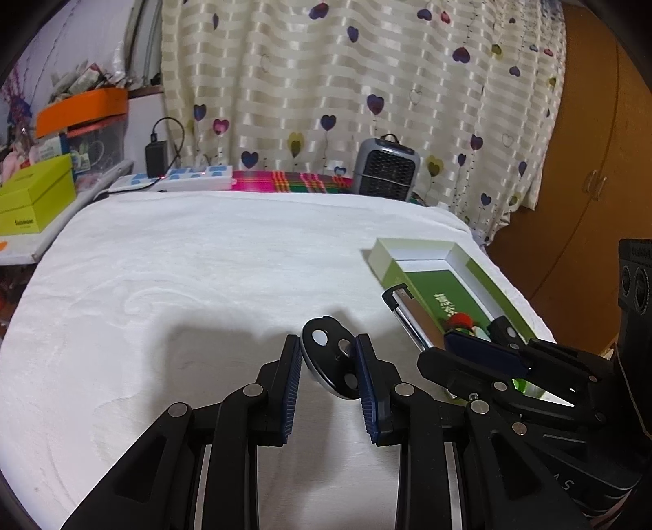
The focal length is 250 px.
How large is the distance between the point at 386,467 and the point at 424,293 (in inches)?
7.86

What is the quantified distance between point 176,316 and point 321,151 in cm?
58.4

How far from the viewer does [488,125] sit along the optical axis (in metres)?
0.662

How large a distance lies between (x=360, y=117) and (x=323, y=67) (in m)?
0.194

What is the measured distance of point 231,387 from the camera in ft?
0.525

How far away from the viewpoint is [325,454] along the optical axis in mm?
138

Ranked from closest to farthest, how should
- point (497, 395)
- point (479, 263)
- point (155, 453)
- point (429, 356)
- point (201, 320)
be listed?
point (155, 453) < point (497, 395) < point (429, 356) < point (201, 320) < point (479, 263)

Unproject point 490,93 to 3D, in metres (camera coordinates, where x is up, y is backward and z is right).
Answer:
(0.662, -0.573, 0.597)

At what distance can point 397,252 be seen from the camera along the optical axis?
305 mm

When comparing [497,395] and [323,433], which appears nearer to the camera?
[497,395]

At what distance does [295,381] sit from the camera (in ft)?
0.306

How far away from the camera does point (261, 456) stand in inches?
5.02

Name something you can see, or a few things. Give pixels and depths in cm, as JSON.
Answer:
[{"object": "round black disc", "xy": [332, 365], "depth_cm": 10.8}]

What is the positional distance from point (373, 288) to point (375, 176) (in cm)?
24.9

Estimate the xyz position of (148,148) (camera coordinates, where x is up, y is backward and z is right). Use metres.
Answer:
(0.228, -0.322, -0.317)

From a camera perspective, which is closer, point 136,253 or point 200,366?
point 200,366

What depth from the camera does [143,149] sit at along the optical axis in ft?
1.777

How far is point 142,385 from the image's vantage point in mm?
136
